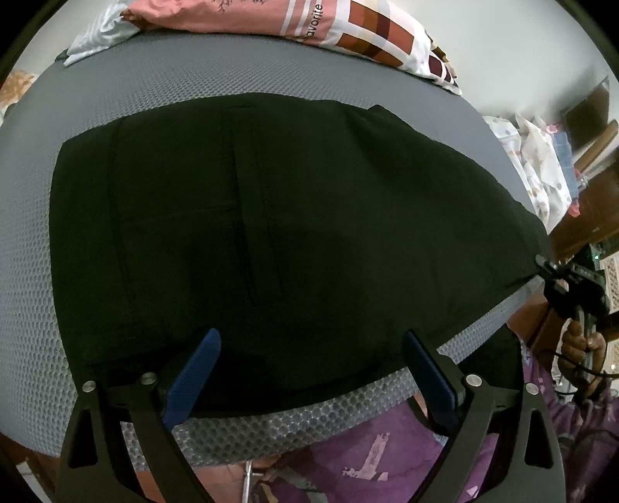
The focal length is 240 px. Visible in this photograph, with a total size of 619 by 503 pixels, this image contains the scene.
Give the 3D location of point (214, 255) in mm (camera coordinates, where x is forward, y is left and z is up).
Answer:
(109, 47, 2)

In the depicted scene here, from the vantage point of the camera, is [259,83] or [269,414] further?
[259,83]

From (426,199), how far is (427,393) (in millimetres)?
160

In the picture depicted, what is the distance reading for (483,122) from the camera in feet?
1.674

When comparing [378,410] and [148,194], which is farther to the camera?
[378,410]

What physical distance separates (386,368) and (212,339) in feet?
0.357

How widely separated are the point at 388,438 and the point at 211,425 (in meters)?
0.122

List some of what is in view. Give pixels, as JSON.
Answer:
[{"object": "grey mesh mattress", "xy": [232, 66]}]

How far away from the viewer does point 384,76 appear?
12.41 inches

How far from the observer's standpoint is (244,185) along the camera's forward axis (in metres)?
0.119

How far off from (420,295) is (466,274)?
0.234 ft

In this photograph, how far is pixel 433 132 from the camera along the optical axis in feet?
0.965

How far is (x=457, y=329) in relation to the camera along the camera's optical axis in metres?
0.171

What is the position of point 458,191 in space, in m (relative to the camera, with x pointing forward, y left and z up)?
(0.195, -0.144, 0.066)

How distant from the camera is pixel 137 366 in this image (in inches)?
3.18

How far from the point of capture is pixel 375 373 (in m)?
0.136

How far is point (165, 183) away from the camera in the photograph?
0.102m

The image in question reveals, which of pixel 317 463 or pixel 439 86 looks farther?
pixel 439 86
